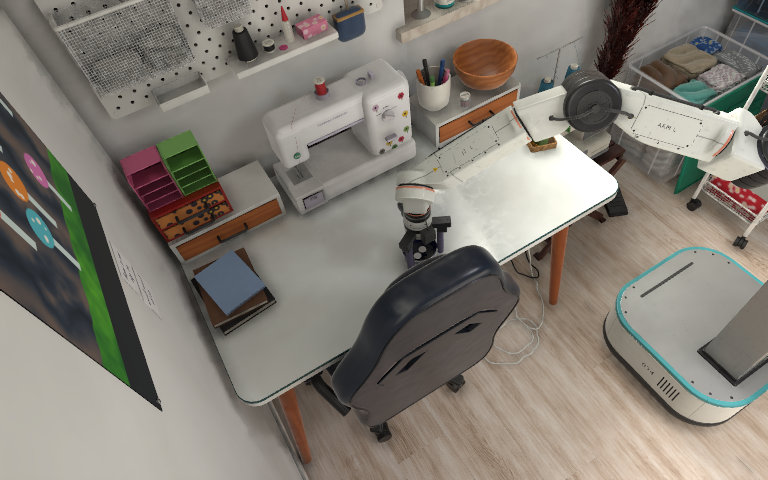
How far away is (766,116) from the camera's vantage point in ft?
3.570

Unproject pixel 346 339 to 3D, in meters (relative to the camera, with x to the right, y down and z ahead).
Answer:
(-0.091, 0.241, 1.267)

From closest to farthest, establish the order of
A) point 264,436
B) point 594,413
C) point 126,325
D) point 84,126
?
1. point 126,325
2. point 84,126
3. point 264,436
4. point 594,413

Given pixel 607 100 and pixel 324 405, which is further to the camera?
pixel 324 405

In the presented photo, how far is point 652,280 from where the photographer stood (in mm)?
1830

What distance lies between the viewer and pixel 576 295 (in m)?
2.111

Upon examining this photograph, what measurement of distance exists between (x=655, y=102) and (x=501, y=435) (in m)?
1.261

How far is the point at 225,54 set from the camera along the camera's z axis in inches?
50.38

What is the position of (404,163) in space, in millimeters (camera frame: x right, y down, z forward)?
(63, -234, 1598)

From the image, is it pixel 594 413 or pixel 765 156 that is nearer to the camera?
pixel 765 156

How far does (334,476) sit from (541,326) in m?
0.950

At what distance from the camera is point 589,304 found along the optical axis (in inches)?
81.98

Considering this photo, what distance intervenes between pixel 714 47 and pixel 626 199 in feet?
2.440

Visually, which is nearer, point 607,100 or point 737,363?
point 607,100

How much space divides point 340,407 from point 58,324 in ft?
3.048

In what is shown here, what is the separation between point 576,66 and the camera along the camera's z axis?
5.982 ft

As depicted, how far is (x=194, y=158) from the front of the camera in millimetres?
1301

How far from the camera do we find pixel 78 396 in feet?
1.523

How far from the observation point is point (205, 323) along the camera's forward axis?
4.737 ft

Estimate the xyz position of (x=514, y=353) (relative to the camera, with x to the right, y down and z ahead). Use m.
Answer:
(0.495, 0.430, 1.985)

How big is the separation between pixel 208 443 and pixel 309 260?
2.176 ft

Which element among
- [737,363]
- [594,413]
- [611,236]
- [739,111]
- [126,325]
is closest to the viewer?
[126,325]

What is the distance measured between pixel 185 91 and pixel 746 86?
6.980ft
